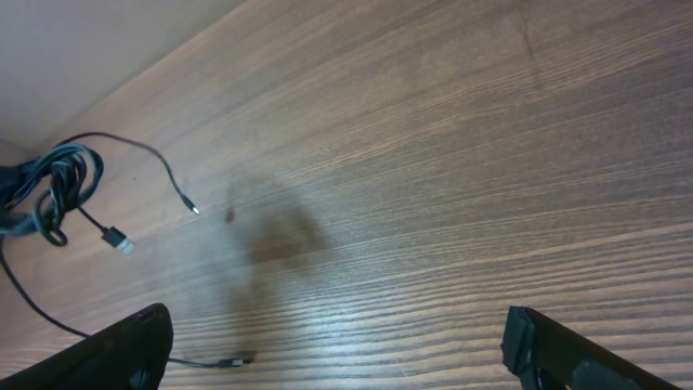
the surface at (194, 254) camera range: 428 mm
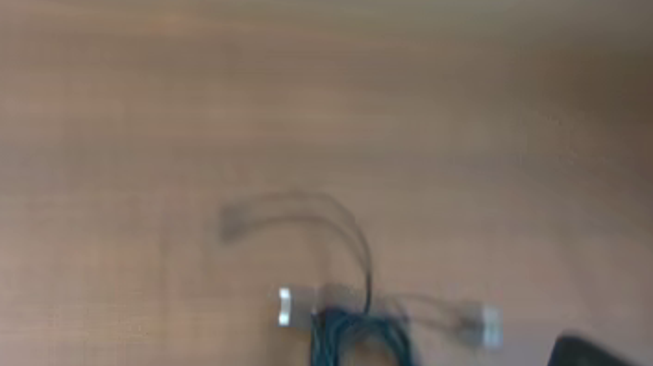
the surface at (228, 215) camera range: 469 mm
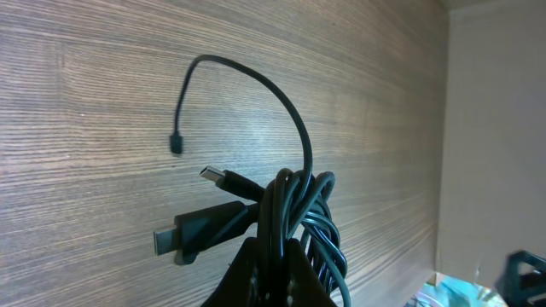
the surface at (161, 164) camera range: 255 mm
